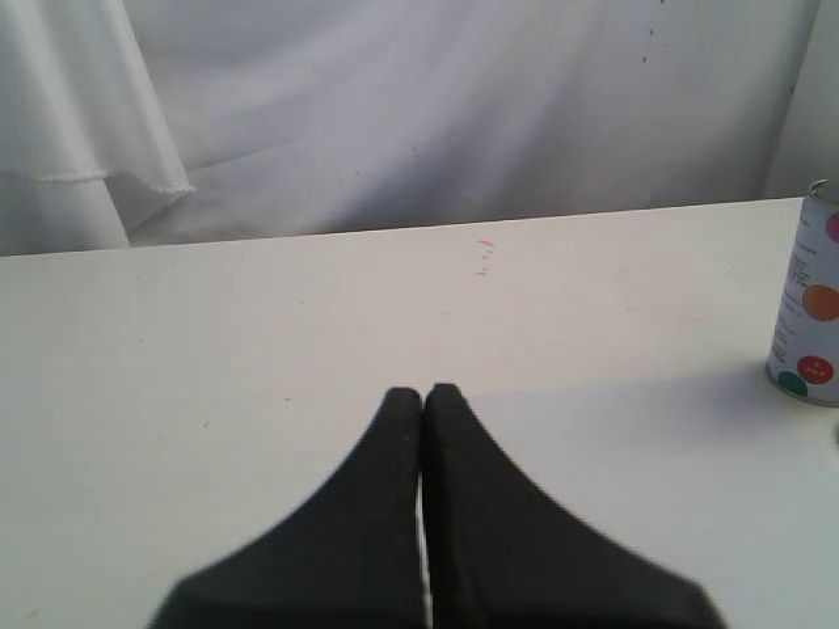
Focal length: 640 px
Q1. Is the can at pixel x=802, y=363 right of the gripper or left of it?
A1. right

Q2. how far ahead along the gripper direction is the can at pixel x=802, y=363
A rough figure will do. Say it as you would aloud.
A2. two hundred sixty-nine millimetres

